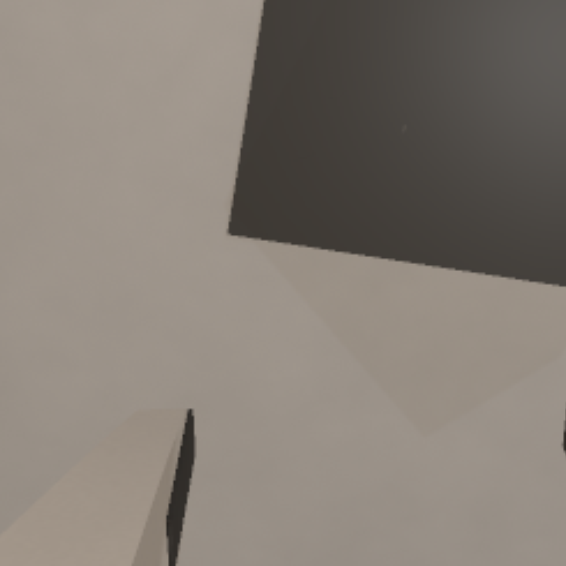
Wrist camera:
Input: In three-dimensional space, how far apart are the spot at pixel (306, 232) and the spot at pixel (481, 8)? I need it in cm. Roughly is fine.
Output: 12
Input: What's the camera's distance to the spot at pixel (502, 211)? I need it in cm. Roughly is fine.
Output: 37
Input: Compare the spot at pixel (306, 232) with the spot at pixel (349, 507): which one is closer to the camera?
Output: spot at pixel (306, 232)
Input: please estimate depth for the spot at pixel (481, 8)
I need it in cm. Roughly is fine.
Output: 33
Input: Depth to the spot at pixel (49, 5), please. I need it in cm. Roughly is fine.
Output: 34
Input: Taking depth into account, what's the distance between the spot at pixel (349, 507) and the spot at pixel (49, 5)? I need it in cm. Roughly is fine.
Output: 28
